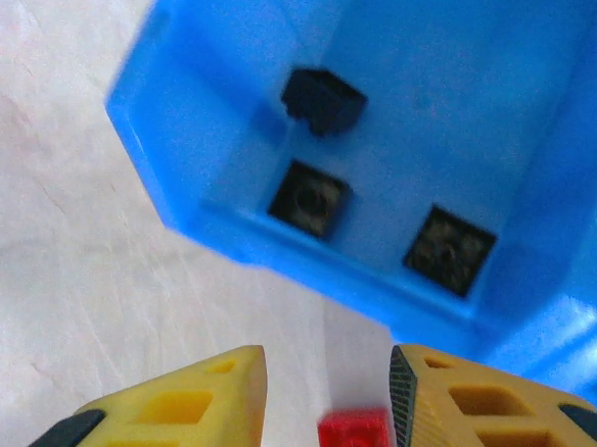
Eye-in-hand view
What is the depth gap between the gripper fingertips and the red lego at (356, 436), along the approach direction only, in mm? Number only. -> 52
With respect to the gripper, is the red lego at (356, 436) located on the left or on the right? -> right
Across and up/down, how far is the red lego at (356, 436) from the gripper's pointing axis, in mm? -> 14 right, 99 down
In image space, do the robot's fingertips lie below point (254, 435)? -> no
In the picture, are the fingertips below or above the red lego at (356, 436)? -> above
